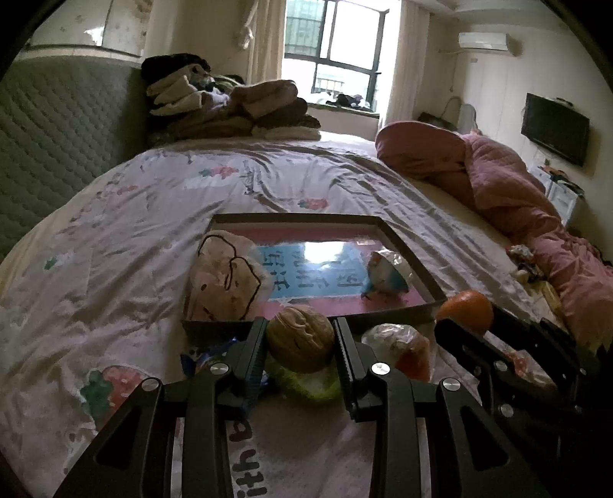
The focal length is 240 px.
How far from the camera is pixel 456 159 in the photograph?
2.332ft

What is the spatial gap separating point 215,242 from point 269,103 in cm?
109.3

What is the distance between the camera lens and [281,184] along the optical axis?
0.56 metres

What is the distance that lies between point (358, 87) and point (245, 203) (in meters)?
3.51

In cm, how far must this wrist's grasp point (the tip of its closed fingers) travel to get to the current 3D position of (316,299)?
14.6

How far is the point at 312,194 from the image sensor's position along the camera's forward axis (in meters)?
0.54

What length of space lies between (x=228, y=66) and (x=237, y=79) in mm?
213

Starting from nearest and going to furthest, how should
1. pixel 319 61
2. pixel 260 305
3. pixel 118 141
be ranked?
1. pixel 260 305
2. pixel 118 141
3. pixel 319 61

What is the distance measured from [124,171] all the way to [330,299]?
30.26 inches

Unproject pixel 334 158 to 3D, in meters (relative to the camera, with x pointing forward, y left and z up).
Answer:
(0.790, -0.113, 0.377)

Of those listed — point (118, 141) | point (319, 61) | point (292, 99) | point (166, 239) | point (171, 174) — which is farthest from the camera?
point (319, 61)

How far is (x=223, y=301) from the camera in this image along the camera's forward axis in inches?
9.16

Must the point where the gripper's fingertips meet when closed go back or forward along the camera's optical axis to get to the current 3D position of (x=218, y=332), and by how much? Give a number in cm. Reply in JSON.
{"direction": "forward", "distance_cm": 7.5}

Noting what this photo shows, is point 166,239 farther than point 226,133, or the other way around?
point 226,133

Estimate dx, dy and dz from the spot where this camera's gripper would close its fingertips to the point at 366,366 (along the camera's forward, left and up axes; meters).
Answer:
(-0.050, -0.024, -0.004)

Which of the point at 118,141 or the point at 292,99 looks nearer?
the point at 118,141

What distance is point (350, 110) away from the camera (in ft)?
7.91

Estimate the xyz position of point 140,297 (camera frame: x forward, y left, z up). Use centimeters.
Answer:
(24.2, 20.2, -4.4)

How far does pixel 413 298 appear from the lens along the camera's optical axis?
0.29 m

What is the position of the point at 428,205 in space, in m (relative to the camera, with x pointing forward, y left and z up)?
(0.545, -0.330, 0.151)

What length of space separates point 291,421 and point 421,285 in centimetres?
24.1

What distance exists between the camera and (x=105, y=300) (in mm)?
224

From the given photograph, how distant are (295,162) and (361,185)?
0.23 metres

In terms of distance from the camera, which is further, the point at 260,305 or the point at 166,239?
the point at 166,239

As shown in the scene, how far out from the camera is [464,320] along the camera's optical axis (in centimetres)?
10.9

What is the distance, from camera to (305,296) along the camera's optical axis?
277 millimetres

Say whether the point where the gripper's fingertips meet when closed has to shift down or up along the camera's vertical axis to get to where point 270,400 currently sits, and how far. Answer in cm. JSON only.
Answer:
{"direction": "down", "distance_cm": 8.1}
